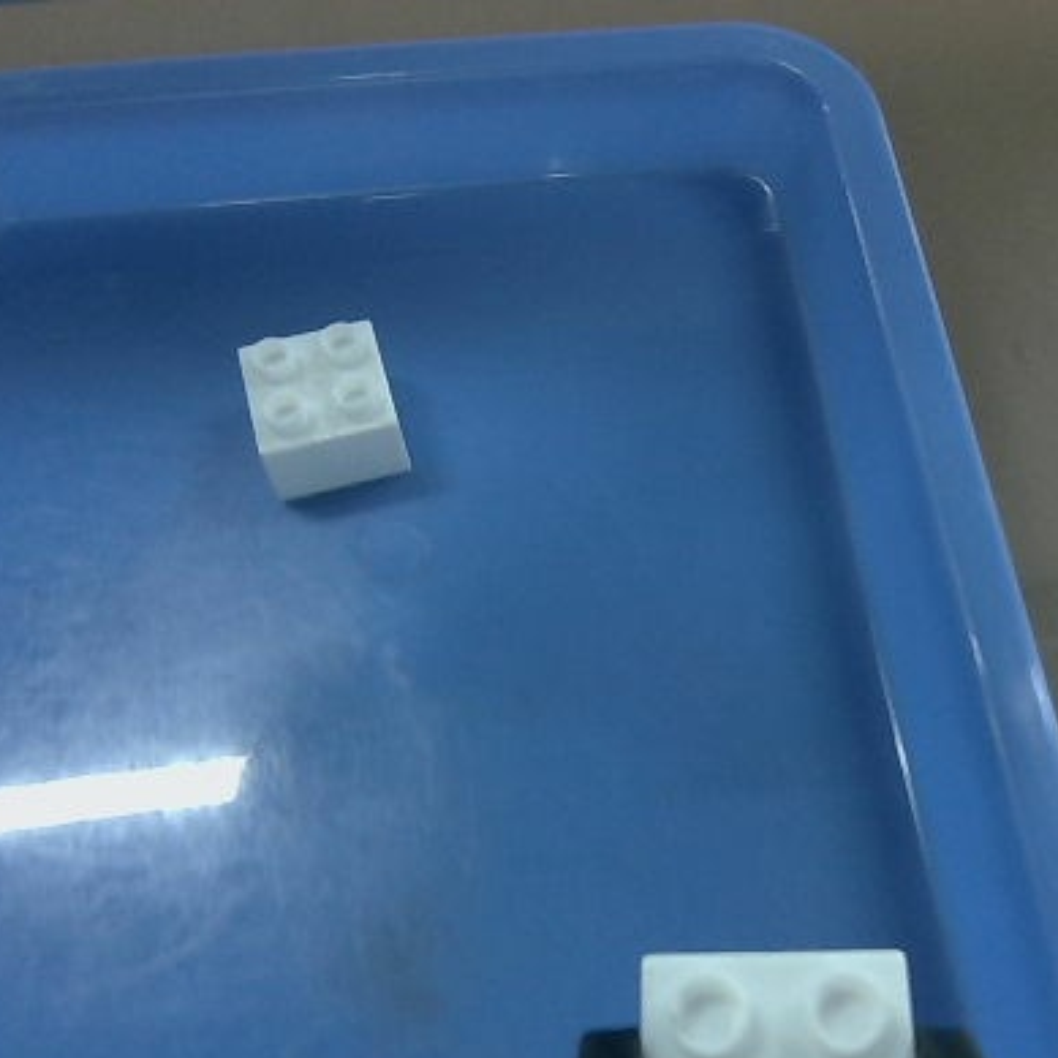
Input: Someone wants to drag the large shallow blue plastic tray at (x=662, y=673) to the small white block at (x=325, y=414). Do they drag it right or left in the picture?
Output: left
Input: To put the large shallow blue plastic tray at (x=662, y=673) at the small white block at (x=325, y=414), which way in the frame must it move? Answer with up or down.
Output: up
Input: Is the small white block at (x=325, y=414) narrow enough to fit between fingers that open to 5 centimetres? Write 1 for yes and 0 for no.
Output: 1
